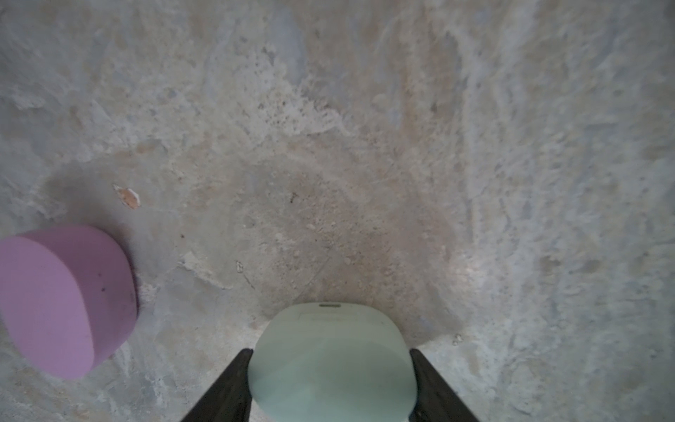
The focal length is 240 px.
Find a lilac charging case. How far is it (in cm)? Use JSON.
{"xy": [66, 280], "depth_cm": 8.6}
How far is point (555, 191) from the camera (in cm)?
7.9
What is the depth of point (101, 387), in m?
0.13
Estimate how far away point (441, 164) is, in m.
0.08
